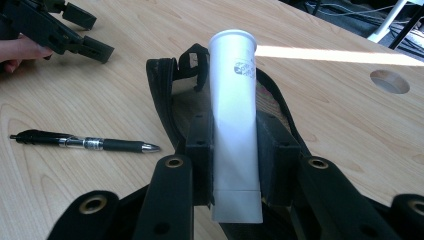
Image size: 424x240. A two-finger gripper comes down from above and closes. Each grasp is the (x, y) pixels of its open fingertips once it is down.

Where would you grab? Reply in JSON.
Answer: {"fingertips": [[137, 104], [188, 101]]}

